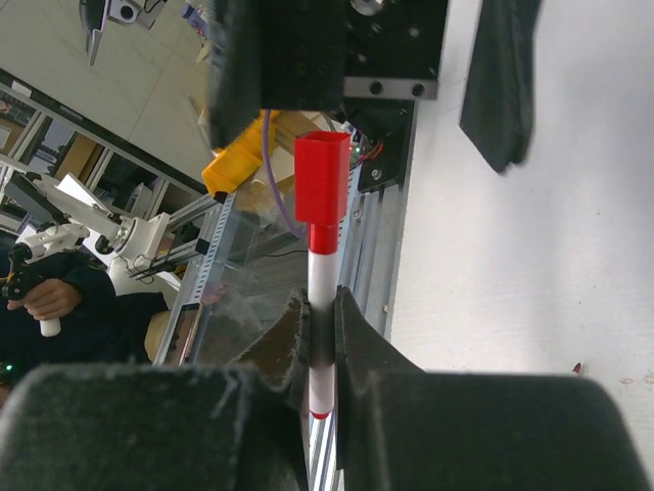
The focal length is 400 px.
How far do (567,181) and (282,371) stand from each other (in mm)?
336

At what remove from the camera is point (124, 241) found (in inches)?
38.52

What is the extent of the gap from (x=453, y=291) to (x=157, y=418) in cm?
35.3

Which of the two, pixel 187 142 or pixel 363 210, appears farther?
pixel 187 142

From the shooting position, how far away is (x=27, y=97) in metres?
2.144

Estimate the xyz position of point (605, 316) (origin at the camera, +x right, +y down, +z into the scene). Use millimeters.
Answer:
(188, 46, 267)

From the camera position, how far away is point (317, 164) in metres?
0.103

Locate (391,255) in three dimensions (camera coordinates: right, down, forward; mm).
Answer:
(70, 8, 440)

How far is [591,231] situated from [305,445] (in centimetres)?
31.4

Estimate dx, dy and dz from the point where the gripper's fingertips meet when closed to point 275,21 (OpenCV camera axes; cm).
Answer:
(-2.1, -11.5, 2.0)

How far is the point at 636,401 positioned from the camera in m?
0.238

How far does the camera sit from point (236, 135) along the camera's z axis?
0.135m

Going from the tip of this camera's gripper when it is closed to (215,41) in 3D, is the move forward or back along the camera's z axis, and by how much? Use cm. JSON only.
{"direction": "back", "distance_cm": 2.6}

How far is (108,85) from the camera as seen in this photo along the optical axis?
2385 mm

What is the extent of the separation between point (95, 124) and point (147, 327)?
1.868 metres

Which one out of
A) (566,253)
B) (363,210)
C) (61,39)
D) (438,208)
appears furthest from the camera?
(61,39)

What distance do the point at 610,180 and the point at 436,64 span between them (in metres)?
0.201

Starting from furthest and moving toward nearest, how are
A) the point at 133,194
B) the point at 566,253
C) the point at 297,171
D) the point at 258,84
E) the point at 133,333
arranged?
the point at 133,194 > the point at 133,333 > the point at 566,253 > the point at 258,84 > the point at 297,171

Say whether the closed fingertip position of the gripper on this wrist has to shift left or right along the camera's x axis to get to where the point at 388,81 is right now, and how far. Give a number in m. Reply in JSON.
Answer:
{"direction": "right", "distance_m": 0.031}

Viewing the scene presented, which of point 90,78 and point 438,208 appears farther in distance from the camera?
point 90,78

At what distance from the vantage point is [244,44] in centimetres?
13.7

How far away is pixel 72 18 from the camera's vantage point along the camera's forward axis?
2265 mm

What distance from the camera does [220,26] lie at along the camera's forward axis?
0.125 metres

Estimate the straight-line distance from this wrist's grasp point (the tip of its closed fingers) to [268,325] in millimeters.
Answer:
429

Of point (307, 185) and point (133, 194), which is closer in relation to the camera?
point (307, 185)

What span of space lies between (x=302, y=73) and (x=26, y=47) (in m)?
2.722

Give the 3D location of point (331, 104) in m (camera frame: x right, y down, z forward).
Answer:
(0.001, -0.067, 0.187)
